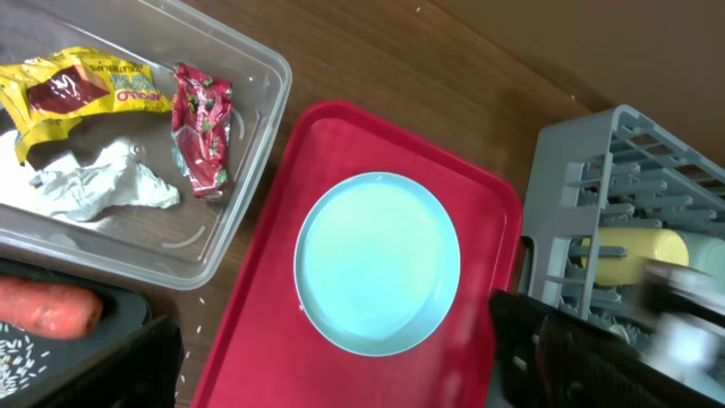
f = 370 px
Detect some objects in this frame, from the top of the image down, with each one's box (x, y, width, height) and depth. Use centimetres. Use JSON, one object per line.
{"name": "clear plastic bin", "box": [0, 0, 291, 289], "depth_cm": 32.8}
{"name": "yellow snack wrapper", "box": [0, 46, 171, 116], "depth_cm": 25.6}
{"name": "red candy wrapper", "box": [172, 63, 60, 136], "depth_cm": 32.9}
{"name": "red tray", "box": [193, 102, 328, 306], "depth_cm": 34.2}
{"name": "gray dish rack", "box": [519, 105, 206, 216], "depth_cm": 50.3}
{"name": "crumpled white tissue", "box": [31, 139, 149, 82], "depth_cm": 29.2}
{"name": "light blue plate", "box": [295, 172, 165, 184], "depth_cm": 39.3}
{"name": "carrot", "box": [0, 275, 103, 65], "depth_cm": 26.4}

